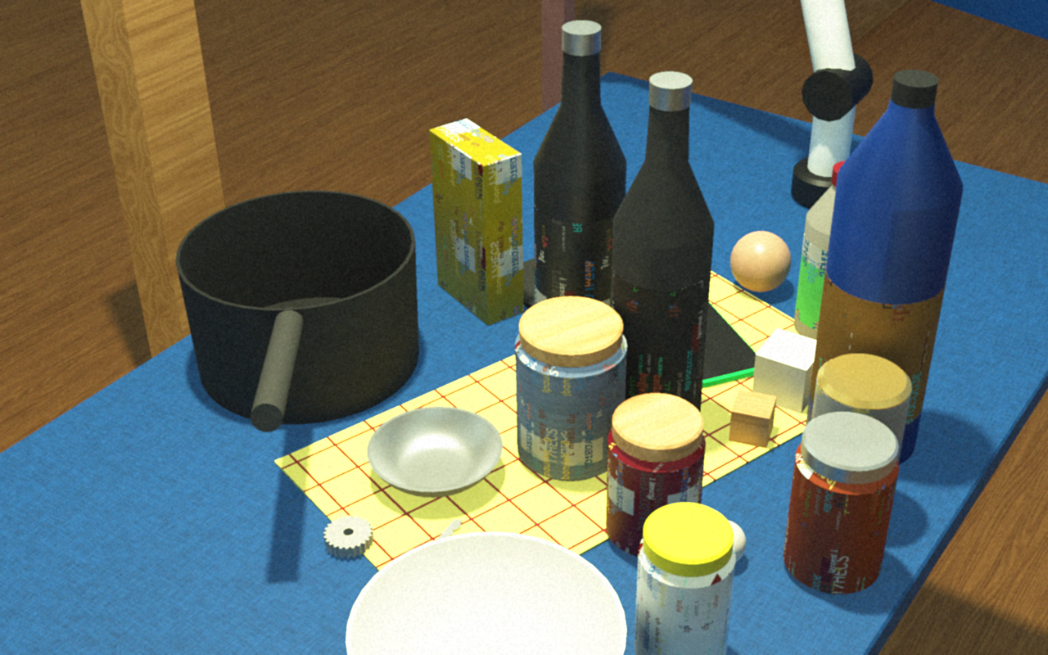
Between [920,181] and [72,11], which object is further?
[72,11]

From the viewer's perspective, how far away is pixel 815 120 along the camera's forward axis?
1.393 metres

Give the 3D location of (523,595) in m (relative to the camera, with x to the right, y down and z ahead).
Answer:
(0.000, 0.185, 0.939)

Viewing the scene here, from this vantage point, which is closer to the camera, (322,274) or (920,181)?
(920,181)

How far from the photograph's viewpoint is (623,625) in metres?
0.872

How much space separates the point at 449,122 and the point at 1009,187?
243.6 cm

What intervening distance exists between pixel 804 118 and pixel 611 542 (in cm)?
291.9

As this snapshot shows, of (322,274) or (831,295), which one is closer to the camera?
(831,295)

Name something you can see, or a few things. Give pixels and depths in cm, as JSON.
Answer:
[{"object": "jar", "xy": [568, 386], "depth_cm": 100.5}, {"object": "bottle", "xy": [664, 255], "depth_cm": 99.7}]

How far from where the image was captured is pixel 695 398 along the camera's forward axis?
1087mm

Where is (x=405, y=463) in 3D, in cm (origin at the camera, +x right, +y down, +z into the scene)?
(-9.4, 10.8, 107.8)

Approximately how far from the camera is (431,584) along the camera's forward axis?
3.068 feet

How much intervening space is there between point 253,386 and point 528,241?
37.3 centimetres

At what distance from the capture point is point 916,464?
107.9 centimetres

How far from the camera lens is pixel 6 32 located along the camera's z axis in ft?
14.272

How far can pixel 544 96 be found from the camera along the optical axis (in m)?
3.145

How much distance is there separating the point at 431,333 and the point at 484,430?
18.2 centimetres

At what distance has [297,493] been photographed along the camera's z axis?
1060mm
